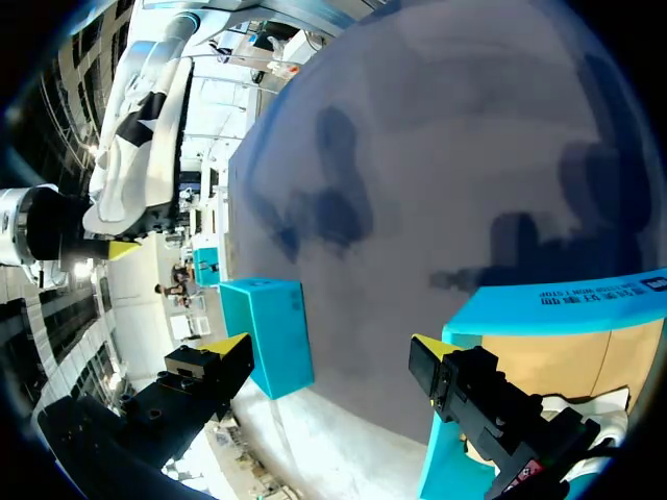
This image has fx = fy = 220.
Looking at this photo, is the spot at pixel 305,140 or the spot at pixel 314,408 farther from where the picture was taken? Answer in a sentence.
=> Of the spot at pixel 305,140 and the spot at pixel 314,408, the camera is farther from the spot at pixel 314,408.
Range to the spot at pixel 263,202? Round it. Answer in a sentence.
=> The z-distance from the camera to the spot at pixel 263,202 is 70 cm.
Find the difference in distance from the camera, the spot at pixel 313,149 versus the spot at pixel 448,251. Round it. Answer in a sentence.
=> The distance from the camera to the spot at pixel 313,149 minus the distance to the spot at pixel 448,251 comes out to 20 cm.
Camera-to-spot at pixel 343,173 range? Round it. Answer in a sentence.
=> From where the picture was taken, the spot at pixel 343,173 is about 41 cm away.
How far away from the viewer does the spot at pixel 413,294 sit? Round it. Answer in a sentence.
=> The spot at pixel 413,294 sits 32 cm from the camera.
